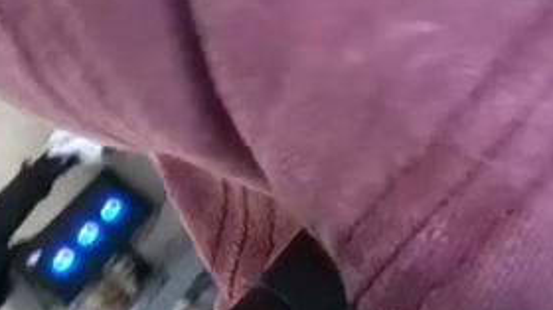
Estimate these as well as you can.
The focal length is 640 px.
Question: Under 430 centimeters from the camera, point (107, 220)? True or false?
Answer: True.

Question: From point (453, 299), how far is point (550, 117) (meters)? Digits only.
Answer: 0.030

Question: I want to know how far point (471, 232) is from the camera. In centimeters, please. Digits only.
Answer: 8.0

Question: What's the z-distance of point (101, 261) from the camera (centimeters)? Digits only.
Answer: 205.6

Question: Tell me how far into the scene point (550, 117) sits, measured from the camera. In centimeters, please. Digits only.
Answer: 8.5

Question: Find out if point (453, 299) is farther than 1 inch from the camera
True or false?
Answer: True.

